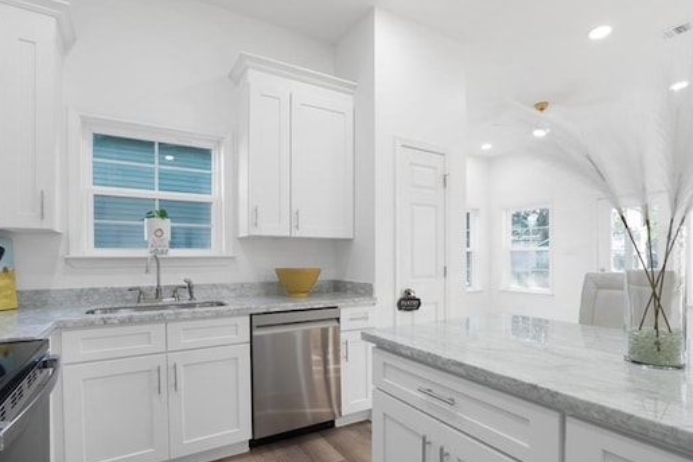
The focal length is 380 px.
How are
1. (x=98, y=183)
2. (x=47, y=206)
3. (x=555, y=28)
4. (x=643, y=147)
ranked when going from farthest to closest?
(x=555, y=28)
(x=98, y=183)
(x=47, y=206)
(x=643, y=147)

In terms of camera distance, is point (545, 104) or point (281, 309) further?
point (545, 104)

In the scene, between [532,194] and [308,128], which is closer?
[308,128]

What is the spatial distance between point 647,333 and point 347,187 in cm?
229

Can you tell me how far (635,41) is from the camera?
10.6 feet

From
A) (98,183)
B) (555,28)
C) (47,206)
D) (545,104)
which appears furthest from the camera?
(545,104)

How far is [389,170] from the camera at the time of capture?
9.63 ft

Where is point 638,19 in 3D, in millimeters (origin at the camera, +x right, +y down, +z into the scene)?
(2284, -1643, 2985)

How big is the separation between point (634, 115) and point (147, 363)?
2316 millimetres

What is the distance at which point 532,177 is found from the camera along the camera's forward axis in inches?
236

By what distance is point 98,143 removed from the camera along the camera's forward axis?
8.59 ft

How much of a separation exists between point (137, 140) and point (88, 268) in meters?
0.95

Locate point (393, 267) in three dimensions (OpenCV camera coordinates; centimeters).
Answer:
(37, 29, 290)

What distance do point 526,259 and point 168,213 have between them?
5475 millimetres

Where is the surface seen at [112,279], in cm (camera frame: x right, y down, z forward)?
(-155, 33, 251)

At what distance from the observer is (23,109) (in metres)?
2.03

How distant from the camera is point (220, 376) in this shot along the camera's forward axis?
7.13 ft

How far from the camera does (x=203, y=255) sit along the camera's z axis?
278 centimetres

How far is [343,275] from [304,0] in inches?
84.1

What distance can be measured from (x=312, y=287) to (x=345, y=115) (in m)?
1.41

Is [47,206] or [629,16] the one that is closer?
[47,206]

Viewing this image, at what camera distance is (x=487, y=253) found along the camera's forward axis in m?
6.61

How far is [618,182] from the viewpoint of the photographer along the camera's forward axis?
1069 millimetres
